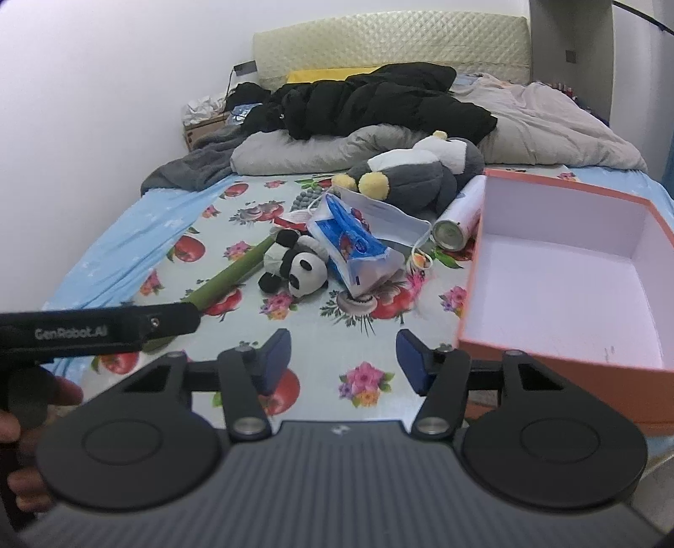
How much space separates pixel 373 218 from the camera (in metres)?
0.496

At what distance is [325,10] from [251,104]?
32.45 inches

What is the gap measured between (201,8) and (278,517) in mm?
2512

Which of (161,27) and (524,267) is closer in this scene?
(524,267)

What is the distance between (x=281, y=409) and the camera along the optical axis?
30.9cm

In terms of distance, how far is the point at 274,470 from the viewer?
44 mm

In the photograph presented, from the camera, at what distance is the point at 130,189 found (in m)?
1.388

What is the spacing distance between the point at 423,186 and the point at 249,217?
1.232 ft

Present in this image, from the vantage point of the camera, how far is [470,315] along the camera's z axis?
0.373 meters

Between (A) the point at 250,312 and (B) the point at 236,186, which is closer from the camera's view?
(A) the point at 250,312

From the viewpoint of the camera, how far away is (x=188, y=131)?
69.78 inches

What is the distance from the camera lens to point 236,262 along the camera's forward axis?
49.6cm

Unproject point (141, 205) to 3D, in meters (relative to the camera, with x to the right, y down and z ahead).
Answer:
(-0.660, -0.183, 0.865)

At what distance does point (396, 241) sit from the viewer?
47.2cm

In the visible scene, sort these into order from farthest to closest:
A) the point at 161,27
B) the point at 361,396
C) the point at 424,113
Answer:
the point at 161,27 > the point at 424,113 > the point at 361,396

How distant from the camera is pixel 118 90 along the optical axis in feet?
3.834

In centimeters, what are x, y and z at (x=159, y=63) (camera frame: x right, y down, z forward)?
(-110.9, -119.5, 137.1)

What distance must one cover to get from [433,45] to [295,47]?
0.890 m

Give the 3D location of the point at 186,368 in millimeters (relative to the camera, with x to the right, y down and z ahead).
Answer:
(-45, 31, 79)

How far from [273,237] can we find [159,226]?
1.280 ft

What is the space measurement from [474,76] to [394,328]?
1.247m

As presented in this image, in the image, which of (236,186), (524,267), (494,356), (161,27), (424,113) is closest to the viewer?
(494,356)
